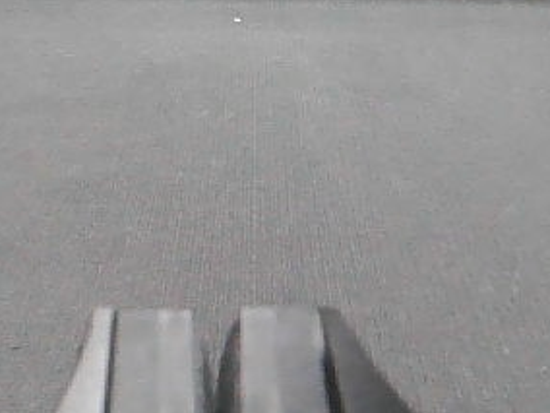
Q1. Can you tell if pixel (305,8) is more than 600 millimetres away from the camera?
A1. yes

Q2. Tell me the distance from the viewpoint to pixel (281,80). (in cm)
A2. Roughly 67.3 centimetres from the viewpoint.

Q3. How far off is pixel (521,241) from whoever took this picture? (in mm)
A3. 477 millimetres from the camera.

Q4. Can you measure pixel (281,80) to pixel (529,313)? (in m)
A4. roughly 0.302 metres

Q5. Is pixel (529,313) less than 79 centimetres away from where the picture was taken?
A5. yes

